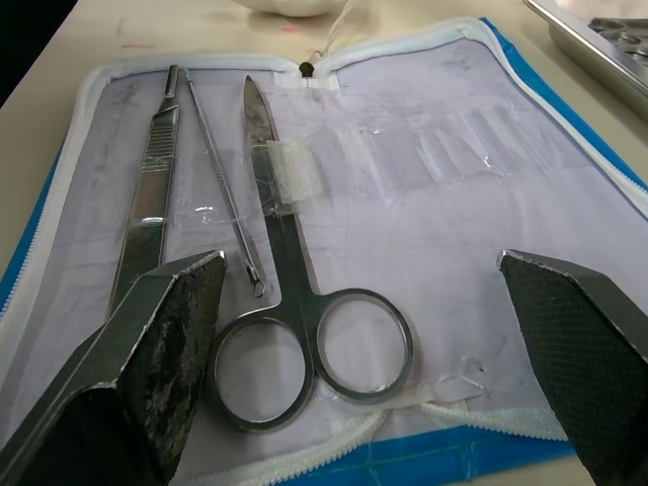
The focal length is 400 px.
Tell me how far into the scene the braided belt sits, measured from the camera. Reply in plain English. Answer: I don't see the braided belt anywhere in the frame.
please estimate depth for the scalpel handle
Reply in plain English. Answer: Depth: 11.2 centimetres.
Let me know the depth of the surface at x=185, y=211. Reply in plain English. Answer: Looks like 11.3 centimetres.
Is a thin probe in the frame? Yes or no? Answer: Yes
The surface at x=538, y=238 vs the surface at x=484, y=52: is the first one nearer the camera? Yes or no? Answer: Yes
